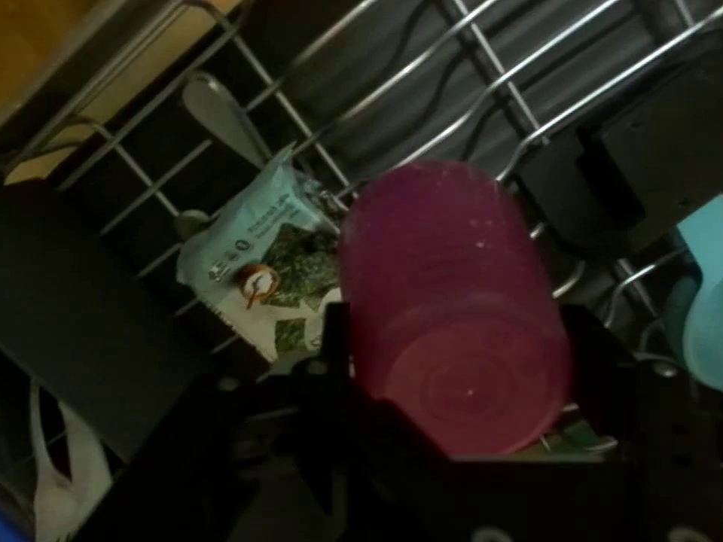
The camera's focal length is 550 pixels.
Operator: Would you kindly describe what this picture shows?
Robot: A dim view from a gripper shows an upside-down pink cup at its jaws, above a metal wire rack that also holds a snack packet and some utensils.
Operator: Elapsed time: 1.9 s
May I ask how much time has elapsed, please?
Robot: 1.9 s
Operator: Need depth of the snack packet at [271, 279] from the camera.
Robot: 25.2 centimetres
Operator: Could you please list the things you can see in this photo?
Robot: Pink cup, seaweed snack packet, wire rack, spoon, black gripper, light blue item
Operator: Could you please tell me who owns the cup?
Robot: Sorry, the photo can't tell me that.
